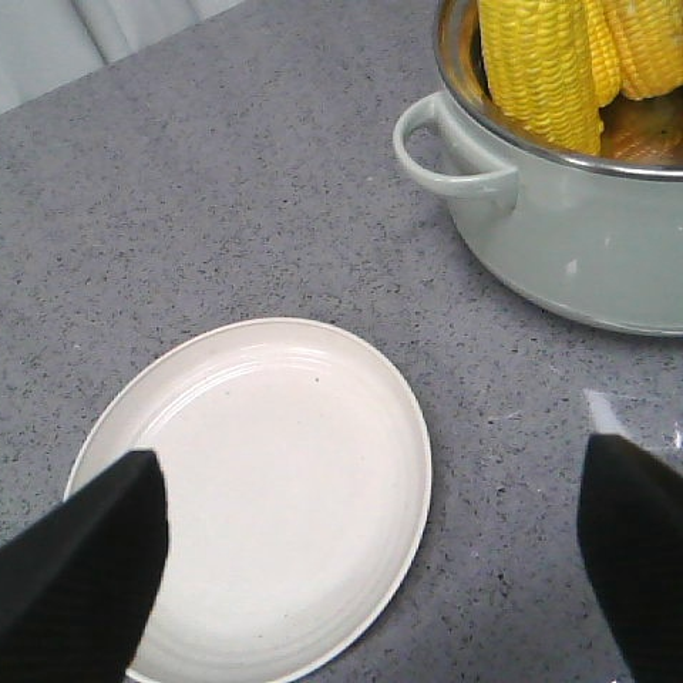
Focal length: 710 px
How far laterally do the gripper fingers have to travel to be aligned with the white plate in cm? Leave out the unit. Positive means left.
+4.4
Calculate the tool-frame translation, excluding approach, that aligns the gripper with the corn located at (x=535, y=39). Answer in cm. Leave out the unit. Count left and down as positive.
[-7.2, -6.9]
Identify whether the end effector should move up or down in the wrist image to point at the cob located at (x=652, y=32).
up
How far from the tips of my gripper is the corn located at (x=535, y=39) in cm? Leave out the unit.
23.8
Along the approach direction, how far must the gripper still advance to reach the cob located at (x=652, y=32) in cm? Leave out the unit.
29.8
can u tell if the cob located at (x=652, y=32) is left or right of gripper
right
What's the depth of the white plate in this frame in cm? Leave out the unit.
39.6
